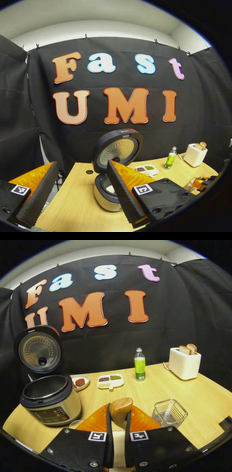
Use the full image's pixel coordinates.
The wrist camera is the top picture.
(1) What's the range from the camera to the rice cooker @ 107,192? In inches, please. Use a full sentence.
Solution: The estimated depth of the rice cooker @ 107,192 from the camera is 12.2 inches.
(2) Guess how far the spot at pixel 122,131 is from the lens. In inches, please. Use a full sentence.
Solution: From the viewpoint of this photo, the spot at pixel 122,131 is 15.8 inches away.
(3) Could you estimate how far the spot at pixel 33,177 is from the camera? In inches, please. Use a full sentence.
Solution: Looking through the camera, the spot at pixel 33,177 is about 2.7 inches away.
(4) Work out how far the spot at pixel 74,176 is from the camera's viewpoint. In inches, please. Use a full sentence.
Solution: The photo places the spot at pixel 74,176 at a depth of 23.0 inches.
(5) What's the depth to the spot at pixel 116,87? In inches, please. Use a full sentence.
Solution: The distance from the camera to the spot at pixel 116,87 is 31.9 inches.
